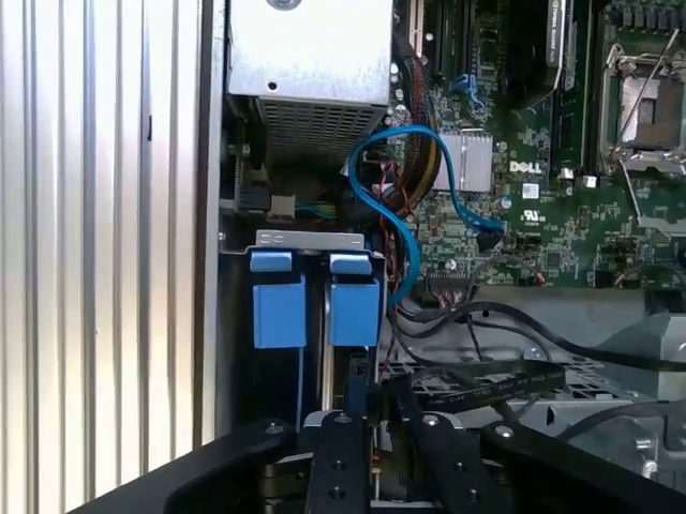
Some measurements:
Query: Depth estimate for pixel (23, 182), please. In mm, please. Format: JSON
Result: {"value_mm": 297}
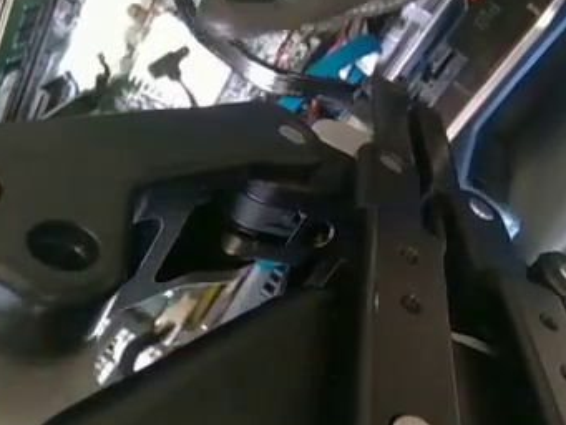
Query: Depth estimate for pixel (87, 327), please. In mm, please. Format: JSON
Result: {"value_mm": 79}
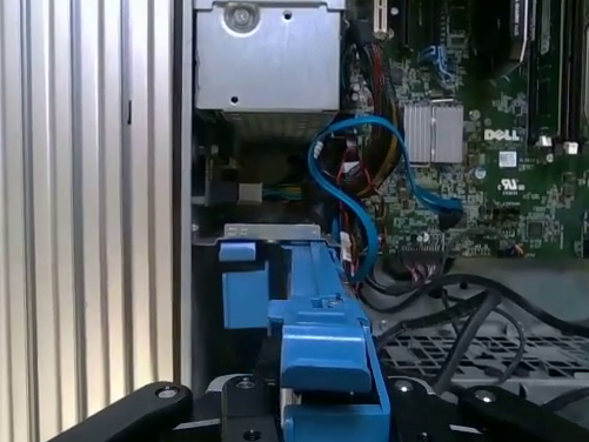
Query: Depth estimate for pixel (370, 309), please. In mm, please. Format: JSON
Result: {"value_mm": 364}
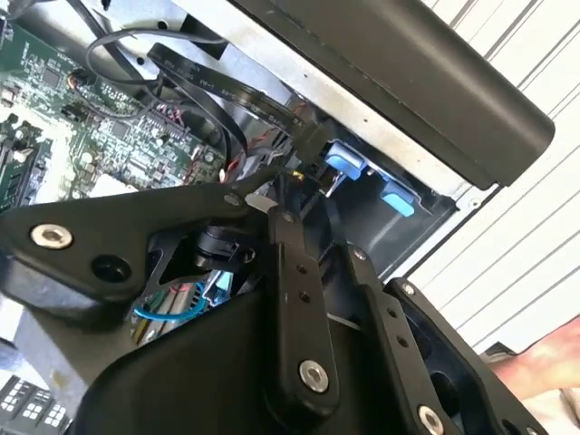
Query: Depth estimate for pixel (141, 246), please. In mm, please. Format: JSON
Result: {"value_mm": 77}
